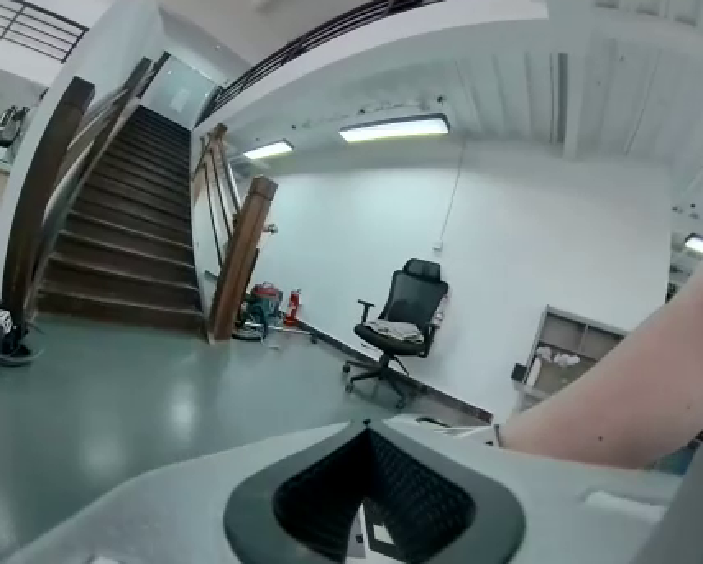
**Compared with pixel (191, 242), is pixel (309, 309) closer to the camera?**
No.

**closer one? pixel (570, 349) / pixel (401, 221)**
Pixel (570, 349).

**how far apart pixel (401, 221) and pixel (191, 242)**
Approximately 7.0 ft.

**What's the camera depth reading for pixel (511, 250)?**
Approximately 6.0 ft.

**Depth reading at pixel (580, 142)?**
Approximately 5.1 ft.

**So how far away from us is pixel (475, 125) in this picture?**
Approximately 6.7 ft.

